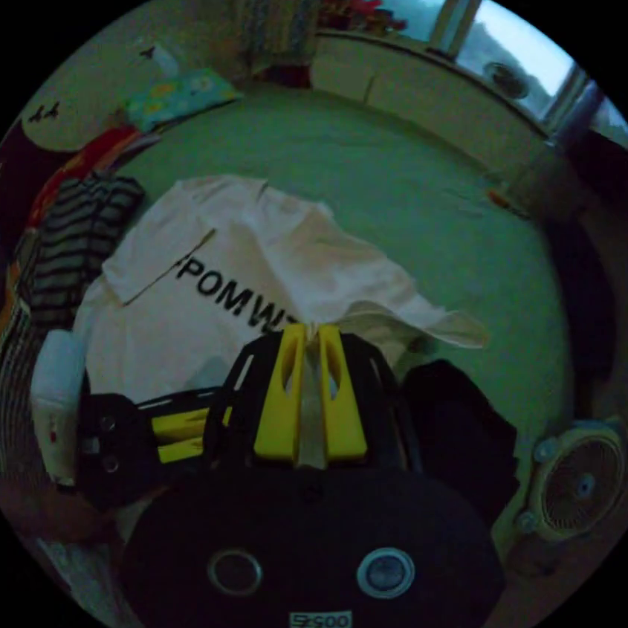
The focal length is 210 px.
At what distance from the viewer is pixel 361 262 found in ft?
1.06

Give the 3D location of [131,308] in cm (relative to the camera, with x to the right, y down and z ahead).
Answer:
(-30.1, -1.6, 26.8)

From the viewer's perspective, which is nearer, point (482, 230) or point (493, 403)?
point (493, 403)

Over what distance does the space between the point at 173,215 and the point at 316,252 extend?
302 mm

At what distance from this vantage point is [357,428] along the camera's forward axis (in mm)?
63

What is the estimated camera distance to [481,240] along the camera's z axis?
0.43 metres

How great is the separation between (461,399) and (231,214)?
460 millimetres

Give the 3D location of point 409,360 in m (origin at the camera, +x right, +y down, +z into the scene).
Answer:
(0.133, 0.063, 0.265)

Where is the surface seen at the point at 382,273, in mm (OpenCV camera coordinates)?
(107, -65, 318)

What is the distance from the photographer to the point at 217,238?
32.3 centimetres

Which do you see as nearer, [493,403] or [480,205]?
[493,403]

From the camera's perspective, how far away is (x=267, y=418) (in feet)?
0.22

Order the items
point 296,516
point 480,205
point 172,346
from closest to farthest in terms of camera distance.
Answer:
point 296,516
point 172,346
point 480,205

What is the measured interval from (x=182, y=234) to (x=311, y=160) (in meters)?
0.36

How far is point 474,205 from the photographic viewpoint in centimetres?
49.8

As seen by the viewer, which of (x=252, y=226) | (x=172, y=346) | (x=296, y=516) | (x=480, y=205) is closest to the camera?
(x=296, y=516)

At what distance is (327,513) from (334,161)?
618 millimetres

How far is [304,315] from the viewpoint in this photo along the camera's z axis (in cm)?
27.8

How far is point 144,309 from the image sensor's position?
0.27 m

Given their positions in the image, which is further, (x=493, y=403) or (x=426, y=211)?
(x=426, y=211)

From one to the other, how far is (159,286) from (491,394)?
59.4cm

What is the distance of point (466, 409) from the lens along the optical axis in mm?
190

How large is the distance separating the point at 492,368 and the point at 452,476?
23.3 centimetres
